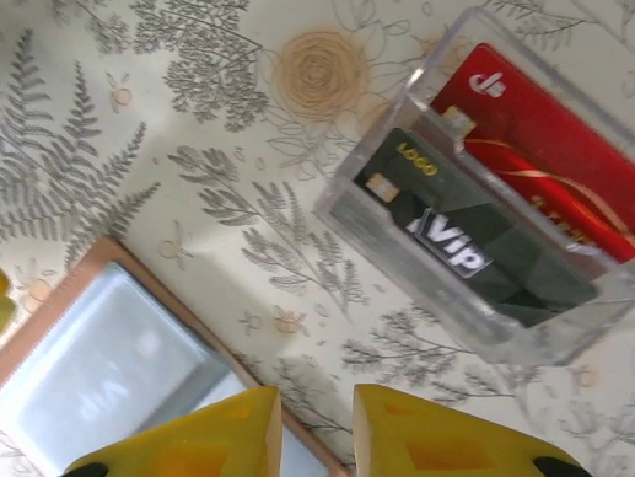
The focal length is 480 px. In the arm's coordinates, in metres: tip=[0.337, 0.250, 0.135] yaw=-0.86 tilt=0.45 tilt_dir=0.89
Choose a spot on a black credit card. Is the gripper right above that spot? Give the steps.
Black credit card: pixel (435, 202)
Where the gripper would land: (337, 306)
Error right in the image ≈ 0.036 m
Error up in the image ≈ 0.044 m
Image right, in the arm's axes = (cos(yaw), sin(yaw)) = (cos(-0.86), sin(-0.86)) = (0.652, -0.758)
Image up, in the arm's axes = (-sin(yaw), cos(yaw)) = (0.758, 0.652)
Move = error right × image right + error up × image up = 0.036 × (0.652, -0.758) + 0.044 × (0.758, 0.652) = (0.057, 0.001) m
Goal = tip + move = (0.337, 0.250) + (0.057, 0.001) = (0.394, 0.251) m
Length of the move = √(0.057² + 0.001²) = 0.057 m
Lined up (within 0.02 m)? 0.057 ≥ 0.02, so no
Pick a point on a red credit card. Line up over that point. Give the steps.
Red credit card: pixel (560, 165)
Where the gripper would land: (337, 306)
Error right in the image ≈ 0.075 m
Error up in the image ≈ 0.055 m
Image right, in the arm's axes = (cos(yaw), sin(yaw)) = (cos(-0.86), sin(-0.86)) = (0.652, -0.758)
Image up, in the arm's axes = (-sin(yaw), cos(yaw)) = (0.758, 0.652)
Move = error right × image right + error up × image up = 0.075 × (0.652, -0.758) + 0.055 × (0.758, 0.652) = (0.091, -0.021) m
Goal = tip + move = (0.337, 0.250) + (0.091, -0.021) = (0.428, 0.229) m
Length of the move = √(0.091² + (-0.021)²) = 0.093 m
Lined up before moving (within 0.02 m)? 0.093 ≥ 0.02, so no
